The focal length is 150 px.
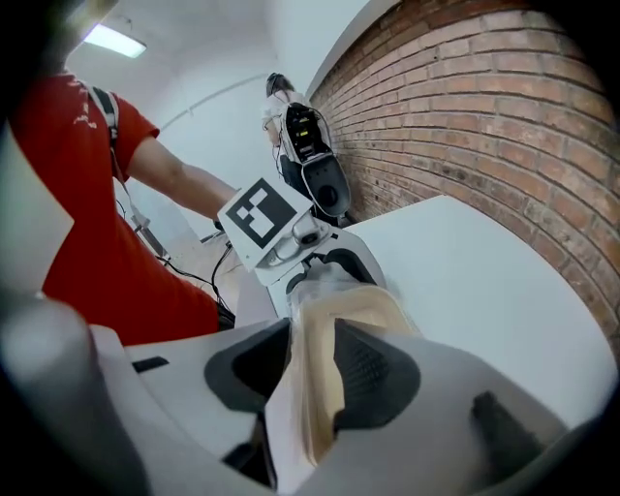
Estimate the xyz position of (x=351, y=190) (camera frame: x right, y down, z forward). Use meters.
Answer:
(0.385, -0.585, 1.397)

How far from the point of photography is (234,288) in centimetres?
144.3

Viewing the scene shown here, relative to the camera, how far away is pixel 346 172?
4.427 ft

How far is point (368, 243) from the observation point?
0.286 m

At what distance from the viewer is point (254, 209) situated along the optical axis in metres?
0.138

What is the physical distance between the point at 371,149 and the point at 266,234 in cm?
100.5

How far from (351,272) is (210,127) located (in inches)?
109.99

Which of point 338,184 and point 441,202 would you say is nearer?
point 441,202

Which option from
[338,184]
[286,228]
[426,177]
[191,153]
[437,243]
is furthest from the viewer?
[191,153]

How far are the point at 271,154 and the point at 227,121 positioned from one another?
86.7 centimetres

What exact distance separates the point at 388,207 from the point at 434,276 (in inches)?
32.27

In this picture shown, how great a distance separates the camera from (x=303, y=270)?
17.2 centimetres

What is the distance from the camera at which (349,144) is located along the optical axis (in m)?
1.049

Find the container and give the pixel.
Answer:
[363,309]

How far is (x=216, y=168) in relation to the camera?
1.935 metres

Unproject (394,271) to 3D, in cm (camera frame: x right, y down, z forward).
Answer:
(13.5, 3.9, 22.3)

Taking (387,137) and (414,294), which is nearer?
(414,294)

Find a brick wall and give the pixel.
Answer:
(465,126)

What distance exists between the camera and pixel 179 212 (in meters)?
2.189
